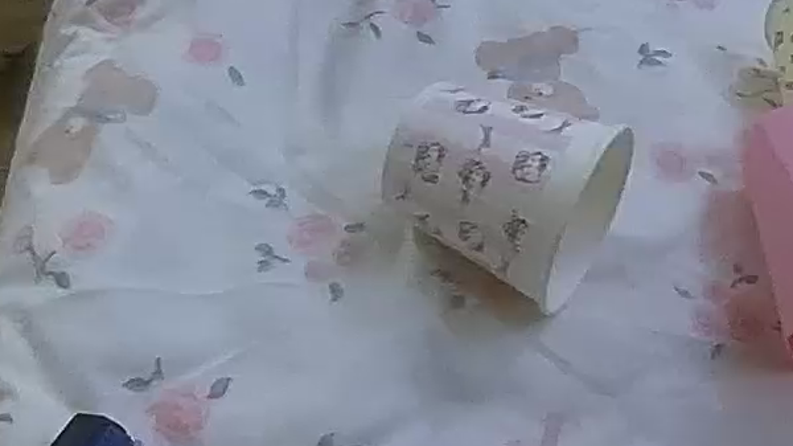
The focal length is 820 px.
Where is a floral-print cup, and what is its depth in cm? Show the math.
Pixel: (506, 183)
Edge pixels: (463, 254), (540, 106)
Span in the image = √((540 − 463)² + (254 − 106)²) = 167 px
Real span ≈ 5.7 cm
Distance from the camera = focal length × real span / span in the image = 820 × 5.7 / 167 = 28.0 cm
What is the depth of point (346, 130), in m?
0.342
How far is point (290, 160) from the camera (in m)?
0.327
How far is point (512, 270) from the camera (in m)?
0.274
